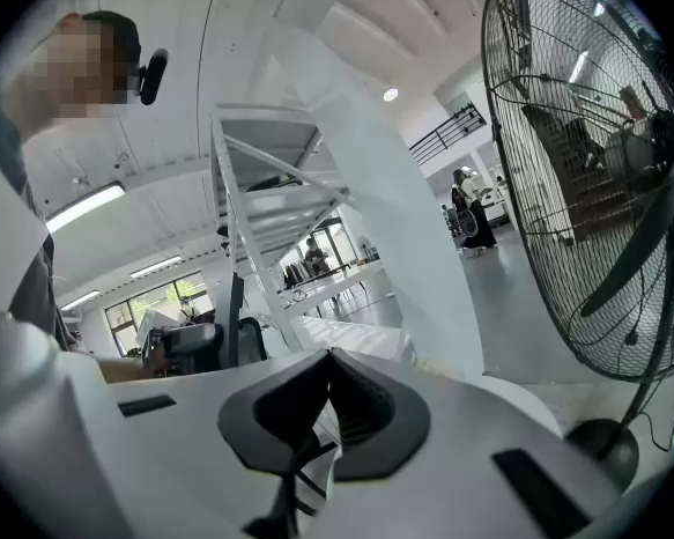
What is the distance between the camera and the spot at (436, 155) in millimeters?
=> 4950 mm.
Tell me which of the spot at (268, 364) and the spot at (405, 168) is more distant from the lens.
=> The spot at (405, 168).
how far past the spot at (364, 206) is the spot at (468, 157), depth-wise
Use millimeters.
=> 3516 mm.
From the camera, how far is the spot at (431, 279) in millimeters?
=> 573 mm.
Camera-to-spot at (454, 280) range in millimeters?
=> 622 mm.
